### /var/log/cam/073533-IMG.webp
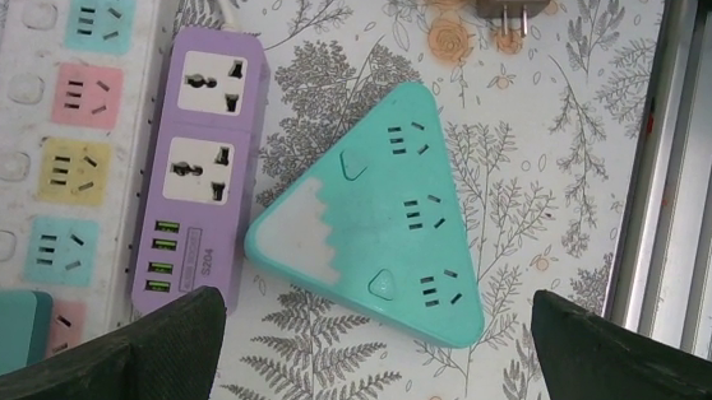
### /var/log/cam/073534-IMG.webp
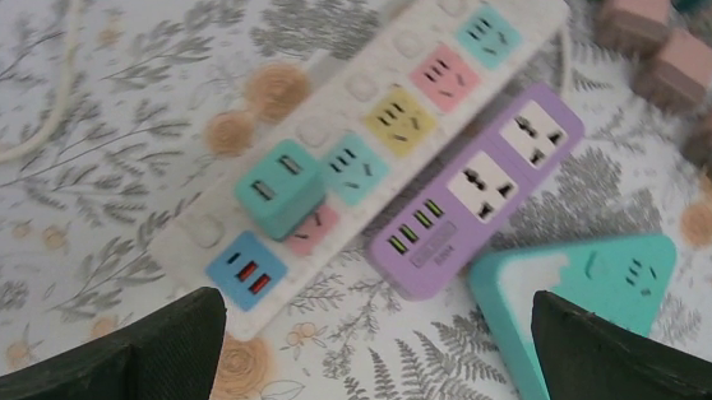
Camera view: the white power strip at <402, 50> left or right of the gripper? Right
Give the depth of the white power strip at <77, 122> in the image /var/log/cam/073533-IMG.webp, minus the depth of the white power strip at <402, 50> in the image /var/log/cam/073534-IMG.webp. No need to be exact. -5 centimetres
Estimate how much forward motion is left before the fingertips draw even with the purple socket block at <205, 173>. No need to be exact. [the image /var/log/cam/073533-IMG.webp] 11 centimetres
